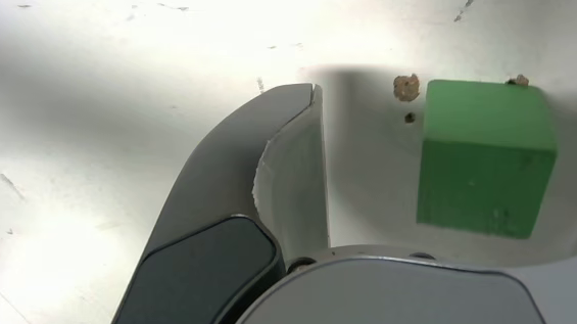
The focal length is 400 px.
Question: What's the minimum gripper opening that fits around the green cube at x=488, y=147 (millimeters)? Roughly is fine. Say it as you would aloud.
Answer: thirty-six millimetres

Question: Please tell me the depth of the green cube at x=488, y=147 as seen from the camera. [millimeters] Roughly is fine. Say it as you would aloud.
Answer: one hundred fifteen millimetres

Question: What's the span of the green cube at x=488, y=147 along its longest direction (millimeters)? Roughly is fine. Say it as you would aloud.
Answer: fifty-four millimetres

